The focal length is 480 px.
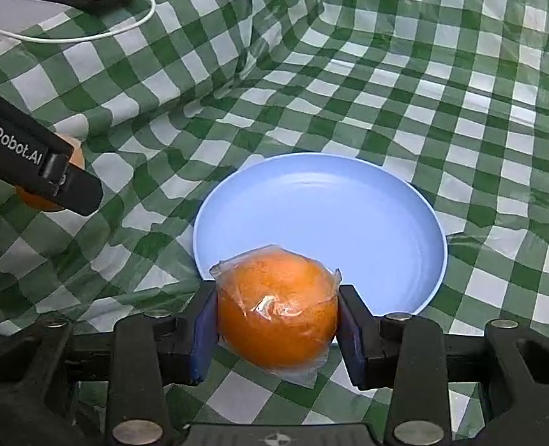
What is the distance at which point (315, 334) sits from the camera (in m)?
0.122

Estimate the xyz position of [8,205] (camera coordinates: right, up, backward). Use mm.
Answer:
(-190, 9, -303)

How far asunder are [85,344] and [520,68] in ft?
2.100

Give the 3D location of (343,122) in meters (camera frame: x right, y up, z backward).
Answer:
(0.077, 0.112, -0.520)

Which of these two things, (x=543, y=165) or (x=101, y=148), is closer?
(x=101, y=148)

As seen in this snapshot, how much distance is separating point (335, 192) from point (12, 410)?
390 millimetres

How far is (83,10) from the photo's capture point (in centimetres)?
39.1

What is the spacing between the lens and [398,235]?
1.296 feet

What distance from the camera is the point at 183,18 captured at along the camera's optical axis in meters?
0.475

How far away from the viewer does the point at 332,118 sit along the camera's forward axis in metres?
0.525

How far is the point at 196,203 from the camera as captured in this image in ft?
1.376

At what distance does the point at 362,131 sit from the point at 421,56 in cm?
21.4

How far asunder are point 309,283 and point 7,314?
0.286 metres

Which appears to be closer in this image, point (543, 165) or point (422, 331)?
point (422, 331)

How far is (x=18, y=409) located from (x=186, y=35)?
48.4 centimetres

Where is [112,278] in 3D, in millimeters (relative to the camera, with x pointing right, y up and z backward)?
(-126, -45, -355)

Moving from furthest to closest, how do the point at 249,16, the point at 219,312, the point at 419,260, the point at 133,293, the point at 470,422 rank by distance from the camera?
the point at 249,16 > the point at 419,260 > the point at 133,293 > the point at 470,422 > the point at 219,312

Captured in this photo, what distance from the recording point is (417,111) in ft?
1.751

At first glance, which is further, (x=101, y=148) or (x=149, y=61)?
(x=149, y=61)

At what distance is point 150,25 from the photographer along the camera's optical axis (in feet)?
1.437

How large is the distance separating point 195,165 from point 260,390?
0.243 metres

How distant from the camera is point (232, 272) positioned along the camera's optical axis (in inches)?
5.29

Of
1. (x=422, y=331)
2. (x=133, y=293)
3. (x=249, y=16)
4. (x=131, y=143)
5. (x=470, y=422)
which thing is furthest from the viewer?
(x=249, y=16)
